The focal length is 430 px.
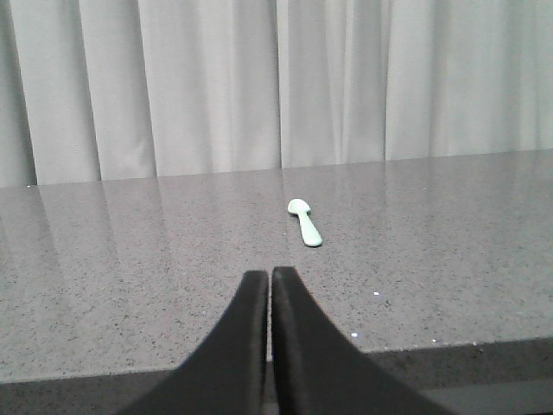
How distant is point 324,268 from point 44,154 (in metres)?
0.720

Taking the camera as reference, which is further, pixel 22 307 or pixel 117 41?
pixel 117 41

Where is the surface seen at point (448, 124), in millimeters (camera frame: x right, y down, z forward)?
(400, -144, 950)

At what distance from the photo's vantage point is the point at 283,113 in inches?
35.83

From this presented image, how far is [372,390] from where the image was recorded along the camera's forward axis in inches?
2.54

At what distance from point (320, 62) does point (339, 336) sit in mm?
885

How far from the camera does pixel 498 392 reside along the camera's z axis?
0.339 metres

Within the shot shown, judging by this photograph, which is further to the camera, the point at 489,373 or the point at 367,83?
the point at 367,83

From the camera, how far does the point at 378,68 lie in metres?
0.912

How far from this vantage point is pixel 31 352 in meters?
0.349

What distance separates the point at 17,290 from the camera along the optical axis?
0.454m

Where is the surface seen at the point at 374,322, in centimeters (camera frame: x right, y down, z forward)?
(8.9, 11.1, 35.6)

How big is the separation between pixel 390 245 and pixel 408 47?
540 millimetres

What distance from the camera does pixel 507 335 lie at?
1.086 feet

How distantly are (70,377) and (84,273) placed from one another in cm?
18.3

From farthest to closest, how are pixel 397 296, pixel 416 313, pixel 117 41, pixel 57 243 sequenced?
pixel 117 41 > pixel 57 243 > pixel 397 296 > pixel 416 313

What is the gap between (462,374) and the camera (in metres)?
0.331

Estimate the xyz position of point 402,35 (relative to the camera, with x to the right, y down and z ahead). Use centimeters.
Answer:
(27.7, -31.5, 87.8)

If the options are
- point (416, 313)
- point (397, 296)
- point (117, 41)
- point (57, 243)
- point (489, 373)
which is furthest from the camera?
point (117, 41)

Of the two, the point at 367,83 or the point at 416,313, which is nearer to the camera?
the point at 416,313

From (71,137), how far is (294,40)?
0.509m

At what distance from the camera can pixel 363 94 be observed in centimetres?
91.2
